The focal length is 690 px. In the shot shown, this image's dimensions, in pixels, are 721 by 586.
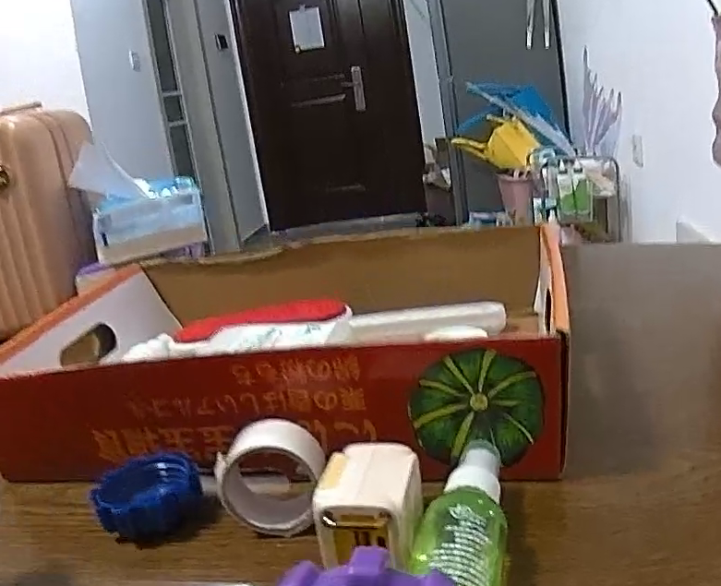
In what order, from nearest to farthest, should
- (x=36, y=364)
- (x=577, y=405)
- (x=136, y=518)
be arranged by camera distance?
1. (x=136, y=518)
2. (x=577, y=405)
3. (x=36, y=364)

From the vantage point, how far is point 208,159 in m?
4.183

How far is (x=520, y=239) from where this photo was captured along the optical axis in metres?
0.481

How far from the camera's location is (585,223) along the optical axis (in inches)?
79.60

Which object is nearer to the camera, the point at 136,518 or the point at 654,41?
the point at 136,518

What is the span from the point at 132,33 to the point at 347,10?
1.793 m

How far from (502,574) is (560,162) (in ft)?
6.138

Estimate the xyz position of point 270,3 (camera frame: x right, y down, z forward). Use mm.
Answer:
(-615, -2099, 4564)

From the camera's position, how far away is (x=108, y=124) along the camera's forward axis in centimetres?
290.4

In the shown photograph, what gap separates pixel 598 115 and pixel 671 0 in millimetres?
884

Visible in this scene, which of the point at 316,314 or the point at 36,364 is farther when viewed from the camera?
the point at 316,314

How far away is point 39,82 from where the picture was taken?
8.745 ft

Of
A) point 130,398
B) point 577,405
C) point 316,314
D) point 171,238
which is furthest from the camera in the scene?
point 171,238

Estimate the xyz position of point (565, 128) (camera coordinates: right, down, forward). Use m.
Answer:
(0.869, -0.750, 2.858)

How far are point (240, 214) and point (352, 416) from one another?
4411mm

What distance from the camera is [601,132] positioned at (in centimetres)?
222.4

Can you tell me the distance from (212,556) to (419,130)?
464.5 cm

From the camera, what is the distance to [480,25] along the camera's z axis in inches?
113.38

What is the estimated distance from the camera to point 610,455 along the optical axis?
0.303 metres

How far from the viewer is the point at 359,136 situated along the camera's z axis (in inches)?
188.09

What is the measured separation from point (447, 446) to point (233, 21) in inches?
192.39

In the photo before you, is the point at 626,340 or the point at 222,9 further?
the point at 222,9

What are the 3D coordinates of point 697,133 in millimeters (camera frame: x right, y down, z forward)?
(705, -381, 1329)
